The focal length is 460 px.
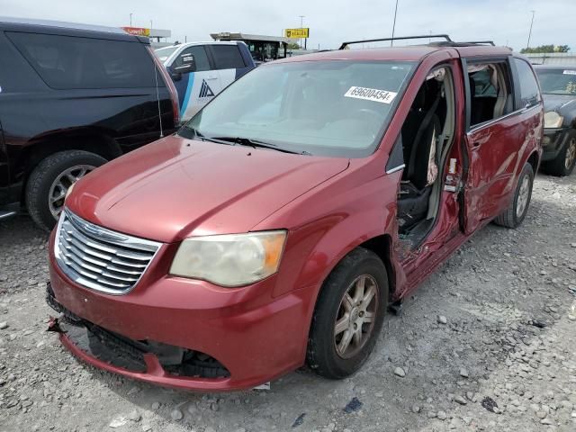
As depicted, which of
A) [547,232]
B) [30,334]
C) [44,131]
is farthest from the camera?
[547,232]

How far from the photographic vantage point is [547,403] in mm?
2350

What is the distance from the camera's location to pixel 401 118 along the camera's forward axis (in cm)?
263

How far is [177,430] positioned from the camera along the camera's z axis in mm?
2141

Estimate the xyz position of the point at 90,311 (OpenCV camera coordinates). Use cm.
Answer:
(-90, 44, 210)

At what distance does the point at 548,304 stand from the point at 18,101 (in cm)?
443

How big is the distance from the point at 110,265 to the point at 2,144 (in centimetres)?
236

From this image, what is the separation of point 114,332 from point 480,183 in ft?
9.14

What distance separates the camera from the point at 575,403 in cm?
234

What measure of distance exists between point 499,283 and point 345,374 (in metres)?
1.85

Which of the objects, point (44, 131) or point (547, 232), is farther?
point (547, 232)

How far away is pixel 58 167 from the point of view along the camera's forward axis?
4008 mm

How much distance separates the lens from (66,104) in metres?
4.07

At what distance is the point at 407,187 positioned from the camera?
130 inches

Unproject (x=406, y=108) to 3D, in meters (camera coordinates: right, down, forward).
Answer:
(0.69, -0.62, 2.67)

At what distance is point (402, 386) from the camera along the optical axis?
2.46 metres

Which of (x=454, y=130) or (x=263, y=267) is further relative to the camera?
(x=454, y=130)

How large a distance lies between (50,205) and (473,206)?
353 cm

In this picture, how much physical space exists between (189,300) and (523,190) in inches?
158

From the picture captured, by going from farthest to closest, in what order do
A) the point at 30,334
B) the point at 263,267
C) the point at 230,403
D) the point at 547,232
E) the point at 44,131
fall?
the point at 547,232 → the point at 44,131 → the point at 30,334 → the point at 230,403 → the point at 263,267

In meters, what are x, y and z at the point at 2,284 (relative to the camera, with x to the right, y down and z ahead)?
(-2.11, 0.51, 3.40)

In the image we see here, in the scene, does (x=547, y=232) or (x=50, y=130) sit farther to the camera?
(x=547, y=232)

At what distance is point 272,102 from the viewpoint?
321cm
